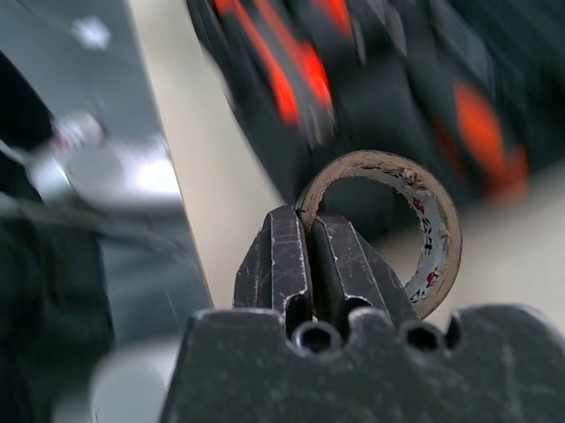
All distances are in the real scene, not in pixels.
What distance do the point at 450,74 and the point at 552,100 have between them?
45mm

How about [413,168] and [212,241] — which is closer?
[413,168]

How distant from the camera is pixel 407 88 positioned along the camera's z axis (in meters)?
0.17

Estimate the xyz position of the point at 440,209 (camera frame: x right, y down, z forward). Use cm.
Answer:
(4.7, 0.0, 9.9)

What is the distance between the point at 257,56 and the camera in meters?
0.20

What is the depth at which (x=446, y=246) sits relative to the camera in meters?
0.10

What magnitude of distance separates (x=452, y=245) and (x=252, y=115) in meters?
0.12

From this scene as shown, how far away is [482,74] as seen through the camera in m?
0.17

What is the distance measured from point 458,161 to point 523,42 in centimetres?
7.0

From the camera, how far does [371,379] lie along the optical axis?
44mm

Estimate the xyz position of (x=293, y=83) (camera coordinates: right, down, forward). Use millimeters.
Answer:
(8, -68, 186)

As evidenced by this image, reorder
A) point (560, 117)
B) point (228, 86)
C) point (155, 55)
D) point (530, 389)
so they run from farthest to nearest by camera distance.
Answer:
1. point (155, 55)
2. point (228, 86)
3. point (560, 117)
4. point (530, 389)

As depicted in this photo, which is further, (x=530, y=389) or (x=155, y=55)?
(x=155, y=55)

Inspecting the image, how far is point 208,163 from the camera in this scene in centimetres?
20.5

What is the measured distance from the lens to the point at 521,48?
0.539ft

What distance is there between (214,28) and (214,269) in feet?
0.47

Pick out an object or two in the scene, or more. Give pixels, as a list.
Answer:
- small dark tape roll [402,225]

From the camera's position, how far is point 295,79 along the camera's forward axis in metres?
0.19
